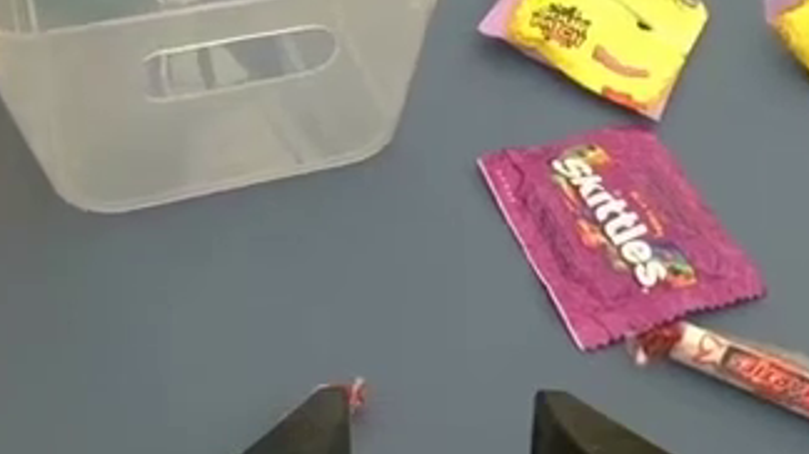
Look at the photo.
Q: Would the magenta packet @ x=635, y=258 have to move rightward in the picture to reach its centre?
A: no
Q: Quick one, camera's view: which side of the magenta packet @ x=635, y=258 is farther from the gripper, right or left?
A: right
Q: To centre the yellow packet @ x=607, y=23 in a zoomed-in view, which direction should the view window pan, right or left?
A: right
